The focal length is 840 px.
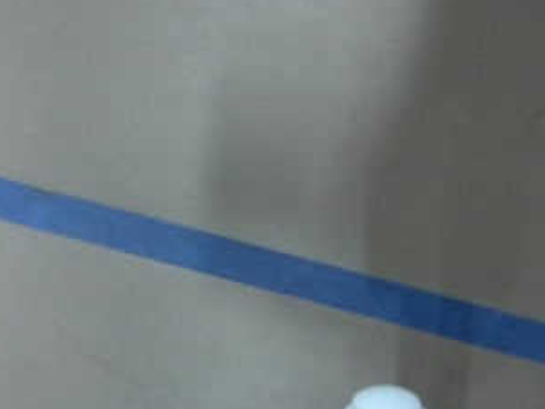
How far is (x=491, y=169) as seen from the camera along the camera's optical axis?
0.17 metres

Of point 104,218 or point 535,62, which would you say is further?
point 104,218

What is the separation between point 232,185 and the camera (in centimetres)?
18.4

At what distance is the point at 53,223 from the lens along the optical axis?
0.632 feet

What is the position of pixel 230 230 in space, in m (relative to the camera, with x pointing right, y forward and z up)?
(-0.009, 0.188, -0.006)

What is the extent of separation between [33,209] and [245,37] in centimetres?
6.3

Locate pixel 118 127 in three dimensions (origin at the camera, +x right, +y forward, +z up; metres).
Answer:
(-0.033, 0.183, 0.017)

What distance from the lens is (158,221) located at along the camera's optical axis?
0.19 meters

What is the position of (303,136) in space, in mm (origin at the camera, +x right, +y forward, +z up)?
(7, 178, 14)

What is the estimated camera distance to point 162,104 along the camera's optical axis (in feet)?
0.59

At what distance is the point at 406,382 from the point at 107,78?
3.79 inches

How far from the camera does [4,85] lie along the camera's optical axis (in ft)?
0.60

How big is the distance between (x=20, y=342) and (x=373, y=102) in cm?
10.2

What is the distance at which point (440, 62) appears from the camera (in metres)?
0.17

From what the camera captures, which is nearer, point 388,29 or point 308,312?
point 388,29

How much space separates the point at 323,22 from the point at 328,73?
0.41 inches

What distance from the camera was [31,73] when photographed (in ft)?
0.59

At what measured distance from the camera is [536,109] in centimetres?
16.9

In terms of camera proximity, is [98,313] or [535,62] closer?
[535,62]

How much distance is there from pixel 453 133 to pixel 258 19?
47mm

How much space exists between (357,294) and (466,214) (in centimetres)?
3.0
